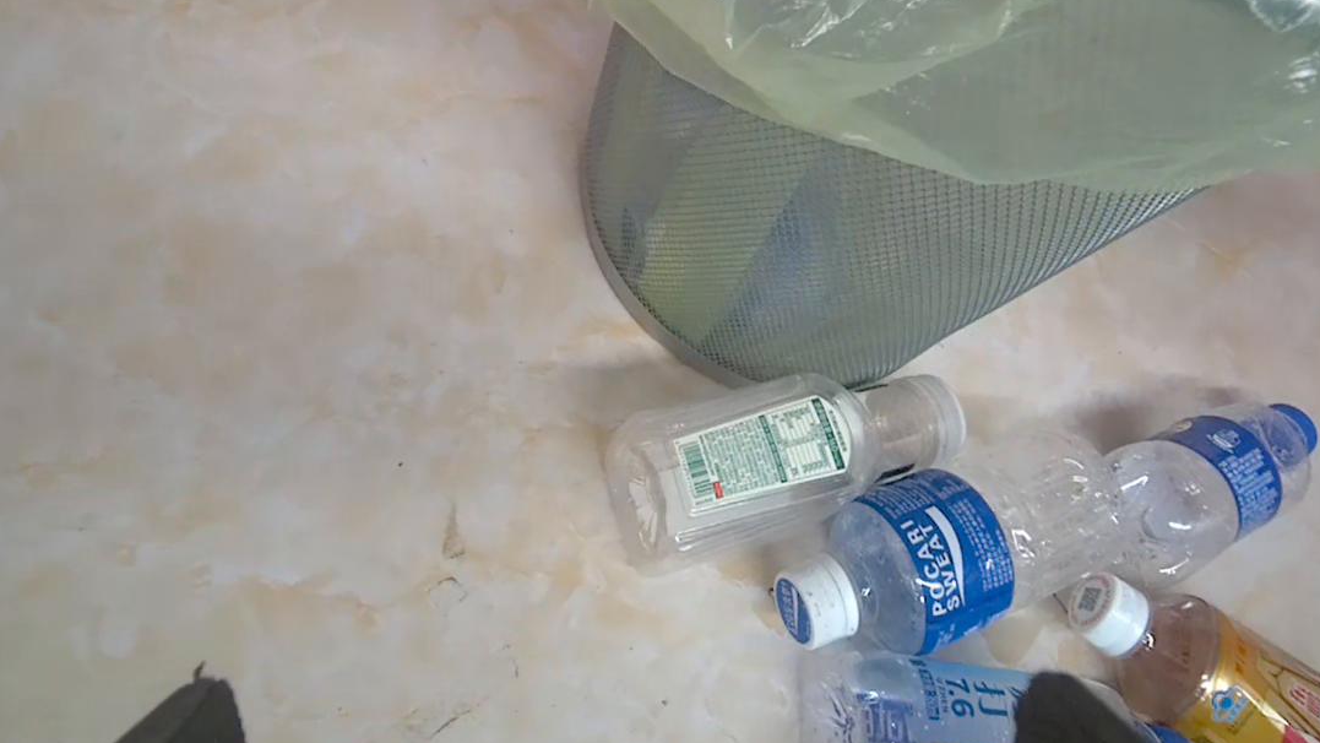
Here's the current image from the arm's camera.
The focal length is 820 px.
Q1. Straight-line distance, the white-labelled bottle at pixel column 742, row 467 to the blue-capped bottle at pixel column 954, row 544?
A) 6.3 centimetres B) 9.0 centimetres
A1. B

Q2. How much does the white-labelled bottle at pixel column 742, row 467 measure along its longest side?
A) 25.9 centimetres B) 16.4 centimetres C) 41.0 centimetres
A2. B

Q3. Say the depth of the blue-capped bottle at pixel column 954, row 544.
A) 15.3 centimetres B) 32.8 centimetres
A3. B

